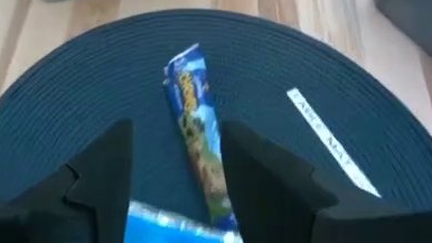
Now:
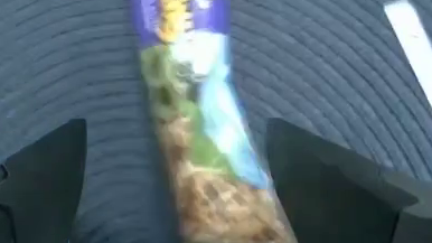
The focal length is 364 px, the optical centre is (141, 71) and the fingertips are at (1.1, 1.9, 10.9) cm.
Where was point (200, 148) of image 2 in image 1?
[206, 153]
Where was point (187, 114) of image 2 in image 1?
[199, 138]
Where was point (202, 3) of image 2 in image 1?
[200, 94]
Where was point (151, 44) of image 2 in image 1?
[181, 114]
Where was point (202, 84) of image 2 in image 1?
[205, 126]
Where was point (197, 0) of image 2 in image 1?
[198, 93]
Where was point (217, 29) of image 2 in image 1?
[208, 104]
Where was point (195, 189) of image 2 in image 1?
[207, 171]
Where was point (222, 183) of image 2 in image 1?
[217, 168]
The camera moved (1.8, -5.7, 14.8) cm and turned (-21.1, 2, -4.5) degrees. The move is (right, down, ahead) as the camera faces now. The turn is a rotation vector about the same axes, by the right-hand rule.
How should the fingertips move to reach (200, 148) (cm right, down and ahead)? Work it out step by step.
Match in image 1: (206, 153)
Lens distortion: small
Without the rotation = (206, 153) rotated by (21.1, -2, 4.5) degrees = (191, 22)
Disparity in y = 22 − 148 = -126 px
Pixels from centre = 22 − 71 = -49 px
Depth = (focal length × move down − pixels from centre × move ahead) ÷ disparity = (364 × (-5.7) − (-49) × 14.8) ÷ (-126) = (-2074.8 − (-725.2)) ÷ (-126) = -1349.6 ÷ (-126) = 10.7 cm
Right of the camera = (x − centre x) × depth ÷ focal length = (200 − 141) × 10.7 ÷ 364 = 1.7 cm
Down from the camera = (y − centre y) × depth ÷ focal length = (148 − 71) × 10.7 ÷ 364 = 2.3 cm
Offset = (right, down, depth) − fingertips = (1.7, 2.3, 10.7) − (1.1, 1.9, 10.9) = (0.6, 0.4, -0.2) cm
Would closing now pinch that exact spot? yes
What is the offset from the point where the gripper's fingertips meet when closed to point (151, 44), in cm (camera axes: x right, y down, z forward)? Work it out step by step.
Match in image 1: (181, 114)
Lens distortion: small
Without the rotation = (181, 114) rotated by (21.1, -2, 4.5) degrees = (171, -19)
Disparity in y = -19 − 44 = -63 px
Pixels from centre = -19 − 71 = -90 px
Depth = (focal length × move down − pixels from centre × move ahead) ÷ disparity = (364 × (-5.7) − (-90) × 14.8) ÷ (-63) = (-2074.8 − (-1332)) ÷ (-63) = -742.8 ÷ (-63) = 11.8 cm
Right of the camera = (x − centre x) × depth ÷ focal length = (151 − 141) × 11.8 ÷ 364 = 0.3 cm
Down from the camera = (y − centre y) × depth ÷ focal length = (44 − 71) × 11.8 ÷ 364 = -0.9 cm
Offset = (right, down, depth) − fingertips = (0.3, -0.9, 11.8) − (1.1, 1.9, 10.9) = (-0.8, -2.8, 0.9) cm
Would closing now pinch that exact spot? no
